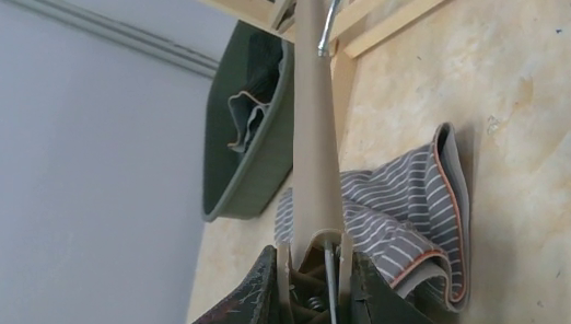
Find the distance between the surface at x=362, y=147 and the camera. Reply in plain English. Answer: The depth is 41.6 centimeters.
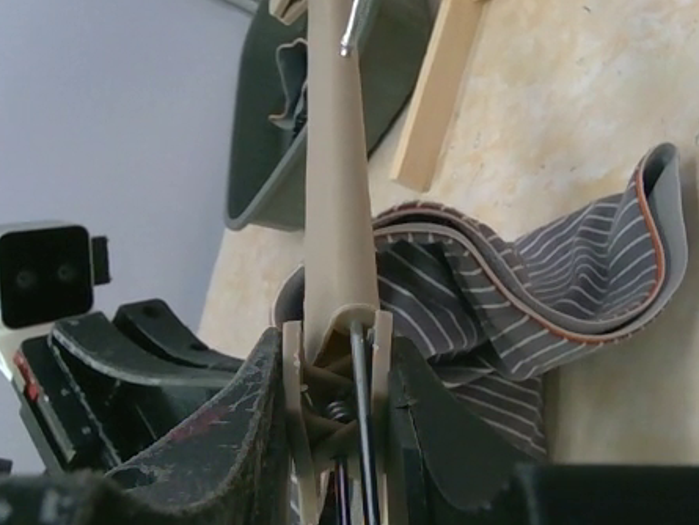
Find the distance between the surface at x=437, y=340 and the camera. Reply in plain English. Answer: The depth is 20.7 centimeters.
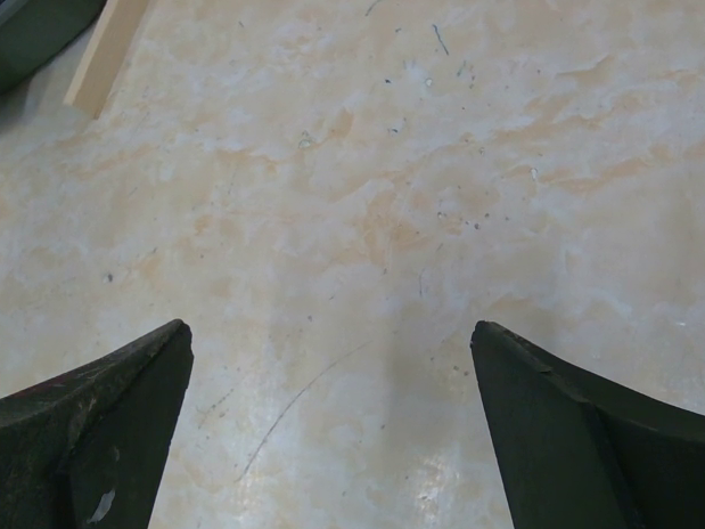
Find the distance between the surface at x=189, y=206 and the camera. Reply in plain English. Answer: The depth is 33.3 centimeters.
